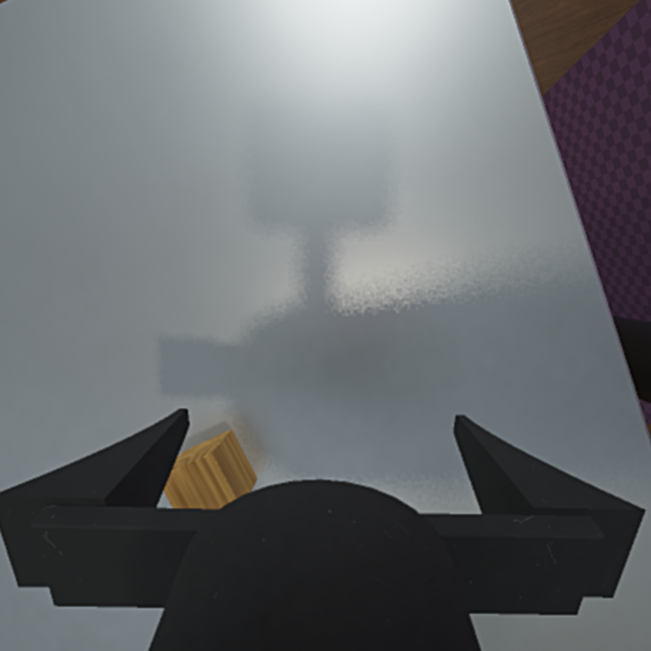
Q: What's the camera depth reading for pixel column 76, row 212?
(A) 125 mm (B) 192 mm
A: (B)
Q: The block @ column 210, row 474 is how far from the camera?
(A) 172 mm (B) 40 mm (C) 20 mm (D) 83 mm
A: (A)
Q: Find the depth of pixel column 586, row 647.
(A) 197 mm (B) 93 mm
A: (A)
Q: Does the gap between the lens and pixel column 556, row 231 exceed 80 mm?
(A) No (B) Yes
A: (B)
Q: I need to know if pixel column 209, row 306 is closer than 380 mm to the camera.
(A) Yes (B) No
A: (A)
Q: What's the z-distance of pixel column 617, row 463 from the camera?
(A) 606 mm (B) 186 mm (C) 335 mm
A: (B)
